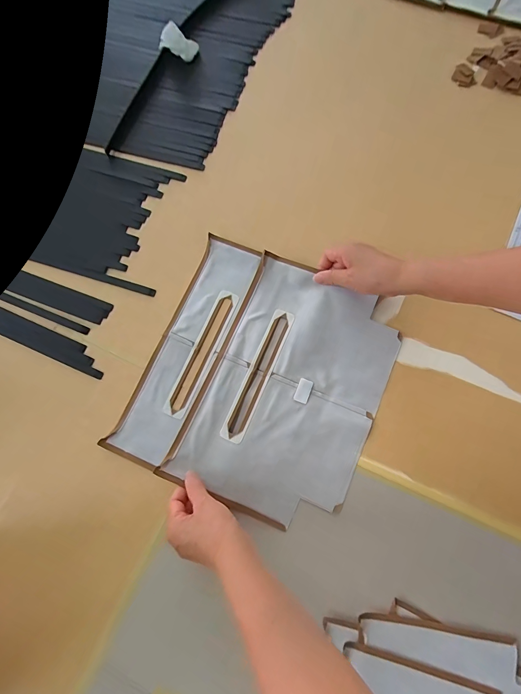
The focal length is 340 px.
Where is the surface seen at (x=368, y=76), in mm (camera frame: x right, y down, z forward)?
(236, -579, 732)

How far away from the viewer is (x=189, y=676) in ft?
1.308

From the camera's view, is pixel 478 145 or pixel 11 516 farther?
pixel 478 145

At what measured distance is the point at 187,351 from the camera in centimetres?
50.8

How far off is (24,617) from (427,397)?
23.76 inches

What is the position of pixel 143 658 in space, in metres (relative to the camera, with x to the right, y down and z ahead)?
(-0.142, 0.383, 0.422)

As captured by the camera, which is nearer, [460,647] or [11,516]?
[460,647]

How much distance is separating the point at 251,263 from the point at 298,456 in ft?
0.958

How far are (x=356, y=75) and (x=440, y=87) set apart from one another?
0.218m

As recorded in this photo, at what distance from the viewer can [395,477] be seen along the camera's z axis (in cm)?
43.6

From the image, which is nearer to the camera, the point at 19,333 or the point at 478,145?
the point at 19,333

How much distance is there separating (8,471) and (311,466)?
429 millimetres

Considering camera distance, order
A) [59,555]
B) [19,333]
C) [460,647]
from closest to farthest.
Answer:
[460,647], [59,555], [19,333]

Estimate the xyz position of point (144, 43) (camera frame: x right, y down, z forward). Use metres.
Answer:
(-0.200, -0.532, 0.628)

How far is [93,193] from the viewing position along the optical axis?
1.869 ft

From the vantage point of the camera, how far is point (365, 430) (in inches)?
17.90

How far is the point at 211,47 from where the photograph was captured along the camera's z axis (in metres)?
0.628

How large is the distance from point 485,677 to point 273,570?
0.269 metres

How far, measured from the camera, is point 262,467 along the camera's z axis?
0.458 m

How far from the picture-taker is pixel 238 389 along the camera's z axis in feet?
1.580

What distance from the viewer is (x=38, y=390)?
51.8 cm

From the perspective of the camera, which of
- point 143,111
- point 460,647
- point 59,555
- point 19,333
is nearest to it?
point 460,647

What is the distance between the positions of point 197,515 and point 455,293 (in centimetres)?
39.3
